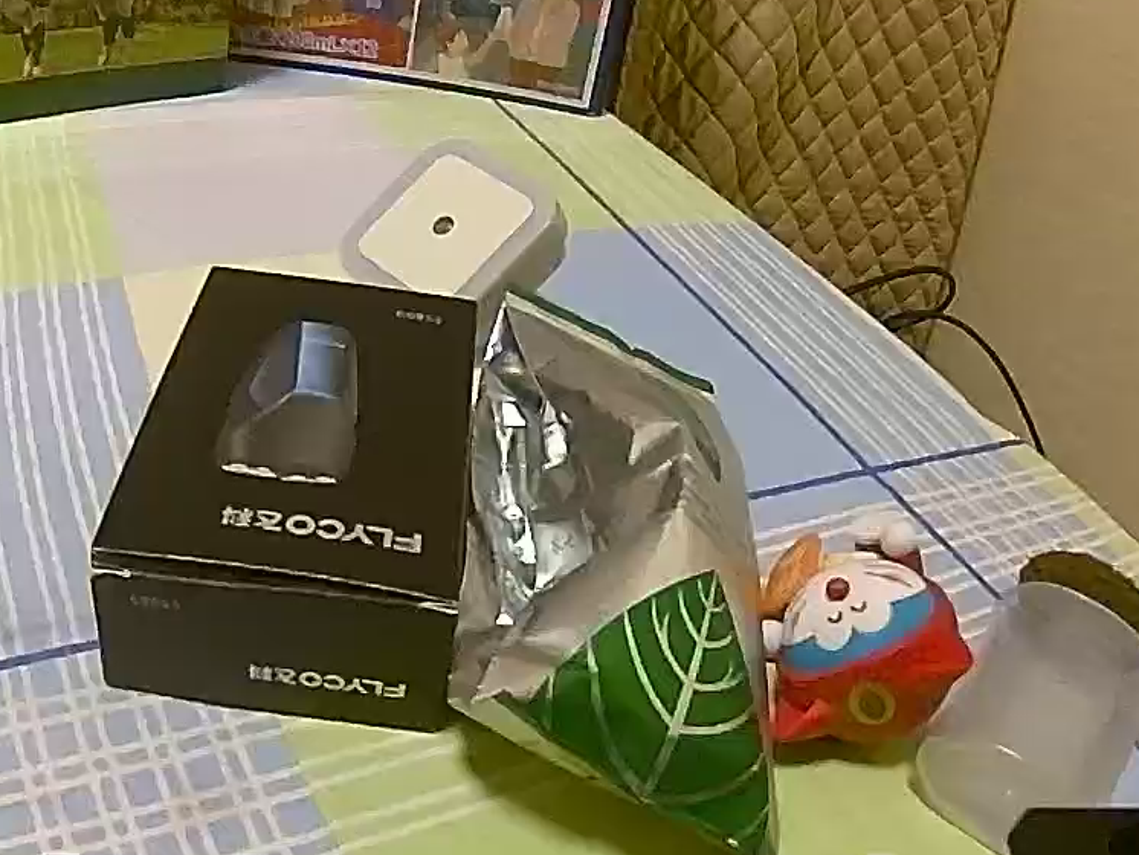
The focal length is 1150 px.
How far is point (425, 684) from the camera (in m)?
0.250
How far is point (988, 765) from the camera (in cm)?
25.2
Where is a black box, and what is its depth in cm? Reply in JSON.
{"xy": [284, 522], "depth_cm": 24.3}
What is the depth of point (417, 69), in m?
0.572
